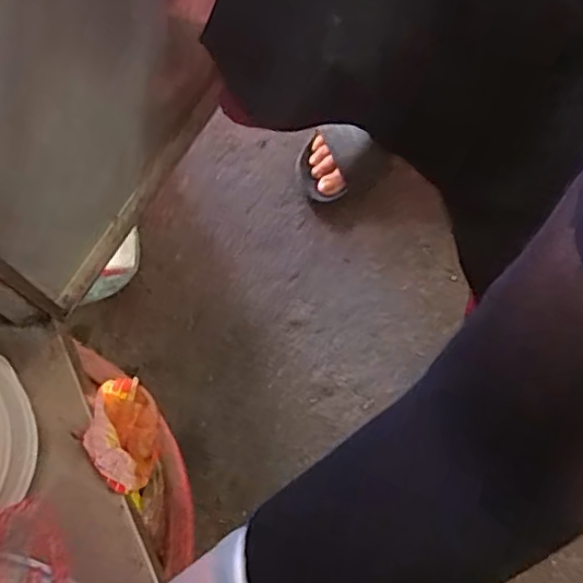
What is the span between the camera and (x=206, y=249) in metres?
0.84

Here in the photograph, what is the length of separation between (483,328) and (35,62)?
13.79 inches

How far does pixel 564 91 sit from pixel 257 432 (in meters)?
0.49

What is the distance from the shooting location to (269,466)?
77.5cm

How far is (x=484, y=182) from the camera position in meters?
0.61

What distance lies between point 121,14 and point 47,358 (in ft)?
1.07

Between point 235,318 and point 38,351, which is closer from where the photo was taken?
point 38,351

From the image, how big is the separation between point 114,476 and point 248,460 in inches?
8.04

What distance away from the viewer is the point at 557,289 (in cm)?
26.8

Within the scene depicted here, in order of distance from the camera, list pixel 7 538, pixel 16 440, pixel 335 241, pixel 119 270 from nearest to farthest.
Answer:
pixel 7 538 < pixel 16 440 < pixel 119 270 < pixel 335 241

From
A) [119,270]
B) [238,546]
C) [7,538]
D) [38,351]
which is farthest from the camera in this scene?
[119,270]

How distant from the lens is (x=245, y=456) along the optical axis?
30.54 inches

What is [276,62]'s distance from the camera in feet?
1.75

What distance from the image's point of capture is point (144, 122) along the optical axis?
63.4 cm

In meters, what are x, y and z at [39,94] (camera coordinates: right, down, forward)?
(-0.182, -0.142, 0.477)

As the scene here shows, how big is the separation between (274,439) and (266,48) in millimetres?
448

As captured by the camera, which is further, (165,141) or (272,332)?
(272,332)

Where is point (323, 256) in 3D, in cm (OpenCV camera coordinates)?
(4.1, -4.5, 84.9)

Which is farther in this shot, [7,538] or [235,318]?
[235,318]

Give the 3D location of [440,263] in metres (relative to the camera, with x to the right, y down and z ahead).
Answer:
(0.185, -0.034, 0.825)

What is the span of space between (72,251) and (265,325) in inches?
10.35

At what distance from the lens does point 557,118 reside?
49.2cm

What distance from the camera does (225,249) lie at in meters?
0.84
